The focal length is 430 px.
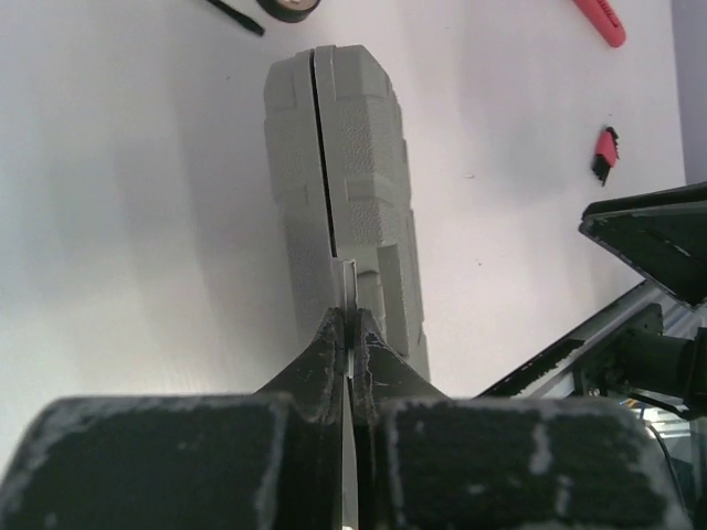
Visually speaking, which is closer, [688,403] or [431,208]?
[431,208]

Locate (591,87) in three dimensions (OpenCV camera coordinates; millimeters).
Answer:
(249, -189, 451)

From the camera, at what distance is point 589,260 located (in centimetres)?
45.6

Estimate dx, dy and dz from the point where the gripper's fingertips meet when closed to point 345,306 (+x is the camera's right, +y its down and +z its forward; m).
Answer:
(-0.002, -0.004, 0.003)

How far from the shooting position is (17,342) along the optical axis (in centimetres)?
18.3

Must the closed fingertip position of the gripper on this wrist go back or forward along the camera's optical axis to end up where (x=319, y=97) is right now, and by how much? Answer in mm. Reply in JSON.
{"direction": "forward", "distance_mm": 22}

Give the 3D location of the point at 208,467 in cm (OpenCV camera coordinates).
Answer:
(-1.1, 1.5, 3.1)

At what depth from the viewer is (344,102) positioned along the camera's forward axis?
173mm

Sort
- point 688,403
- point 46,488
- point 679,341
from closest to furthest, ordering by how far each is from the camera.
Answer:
1. point 46,488
2. point 688,403
3. point 679,341

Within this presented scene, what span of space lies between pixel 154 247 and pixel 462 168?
0.235m

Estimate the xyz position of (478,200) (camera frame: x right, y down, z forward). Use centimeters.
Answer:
(10.0, -5.4, 35.2)

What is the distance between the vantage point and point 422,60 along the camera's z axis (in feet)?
1.030

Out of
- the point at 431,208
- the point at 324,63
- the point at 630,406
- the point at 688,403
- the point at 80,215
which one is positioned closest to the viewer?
the point at 324,63

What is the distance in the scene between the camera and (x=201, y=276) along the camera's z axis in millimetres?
227

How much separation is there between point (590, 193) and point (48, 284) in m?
0.476

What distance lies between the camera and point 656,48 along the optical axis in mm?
539

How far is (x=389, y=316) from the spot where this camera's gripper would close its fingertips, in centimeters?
4.9

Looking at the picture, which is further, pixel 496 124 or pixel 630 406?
pixel 630 406

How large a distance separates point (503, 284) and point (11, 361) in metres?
0.336

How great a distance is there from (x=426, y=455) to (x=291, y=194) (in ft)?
0.514

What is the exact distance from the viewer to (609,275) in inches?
18.99

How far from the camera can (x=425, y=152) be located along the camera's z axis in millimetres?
318

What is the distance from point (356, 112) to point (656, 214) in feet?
0.643

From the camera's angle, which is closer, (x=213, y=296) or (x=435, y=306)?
(x=213, y=296)

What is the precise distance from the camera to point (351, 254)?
0.587 feet

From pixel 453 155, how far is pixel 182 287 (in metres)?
0.223

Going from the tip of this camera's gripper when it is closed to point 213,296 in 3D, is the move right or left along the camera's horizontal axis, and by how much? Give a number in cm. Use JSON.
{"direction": "left", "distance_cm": 7.5}
